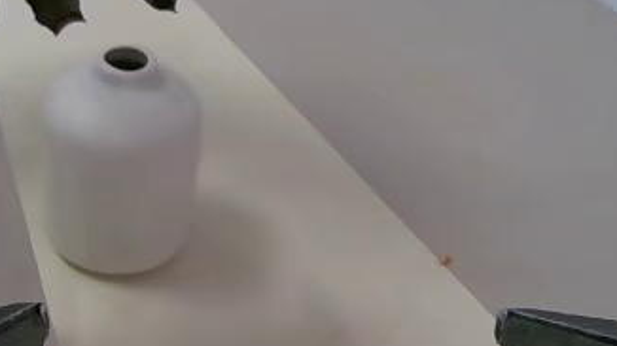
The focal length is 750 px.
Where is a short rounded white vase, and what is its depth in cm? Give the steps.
Location: (120, 116)
Edge pixels: (123, 48), (123, 273)
Size in pixels = 273 - 48 = 225 px
Actual size: about 9.9 cm
Depth = focal length * actual size / size in pixels = 750 * 9.9 / 225 = 33.0 cm
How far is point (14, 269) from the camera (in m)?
0.24
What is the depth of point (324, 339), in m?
0.35
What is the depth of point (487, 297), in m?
0.39
